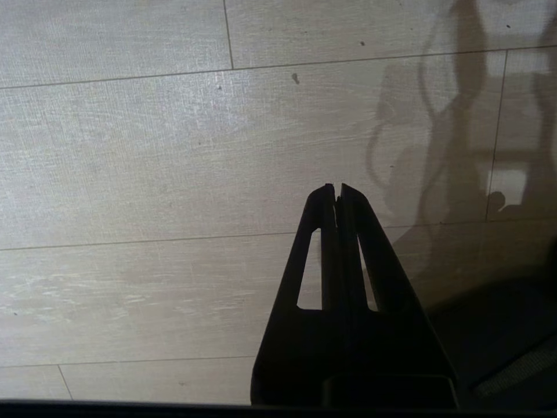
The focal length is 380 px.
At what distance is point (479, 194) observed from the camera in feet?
1.415

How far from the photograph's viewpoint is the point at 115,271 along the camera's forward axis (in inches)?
20.14

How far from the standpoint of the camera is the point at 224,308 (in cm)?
52.0

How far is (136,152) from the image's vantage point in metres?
0.445

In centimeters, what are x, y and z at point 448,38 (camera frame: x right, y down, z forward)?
(17.3, -17.3, 37.2)

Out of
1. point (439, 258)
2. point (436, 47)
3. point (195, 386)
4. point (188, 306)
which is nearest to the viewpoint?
point (436, 47)

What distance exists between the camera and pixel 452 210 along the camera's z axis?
442mm

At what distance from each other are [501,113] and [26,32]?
507mm

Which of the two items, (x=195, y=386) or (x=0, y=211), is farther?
(x=195, y=386)

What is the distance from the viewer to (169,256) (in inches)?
19.49

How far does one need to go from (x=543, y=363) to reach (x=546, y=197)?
0.237m

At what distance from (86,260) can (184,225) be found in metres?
0.146

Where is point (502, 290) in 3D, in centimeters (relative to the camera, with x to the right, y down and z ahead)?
(29.0, 10.5, 46.6)

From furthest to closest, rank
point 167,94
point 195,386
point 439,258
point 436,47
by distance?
1. point 195,386
2. point 439,258
3. point 167,94
4. point 436,47

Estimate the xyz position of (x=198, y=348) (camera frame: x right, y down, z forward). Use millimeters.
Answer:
(-115, 201, 552)

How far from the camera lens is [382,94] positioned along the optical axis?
399 mm

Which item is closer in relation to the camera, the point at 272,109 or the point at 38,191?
the point at 272,109

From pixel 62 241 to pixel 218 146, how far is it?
0.246 metres

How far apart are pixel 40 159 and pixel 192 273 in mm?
223

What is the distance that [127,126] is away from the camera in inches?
17.10

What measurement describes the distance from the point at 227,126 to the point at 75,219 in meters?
0.231

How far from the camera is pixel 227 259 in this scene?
49.0 centimetres

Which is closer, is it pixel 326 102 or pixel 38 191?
pixel 326 102
